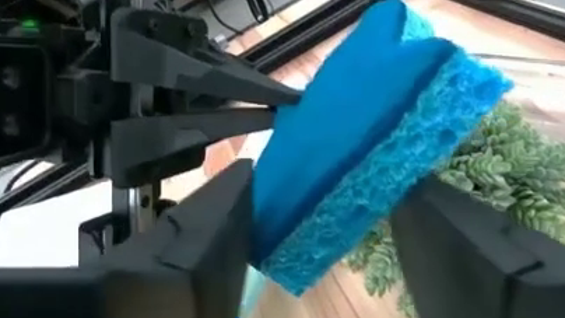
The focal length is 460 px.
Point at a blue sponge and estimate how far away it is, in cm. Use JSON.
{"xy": [399, 97], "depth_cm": 9.2}
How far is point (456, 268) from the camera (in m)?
0.072
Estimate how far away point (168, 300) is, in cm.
5.1
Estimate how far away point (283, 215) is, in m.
0.100
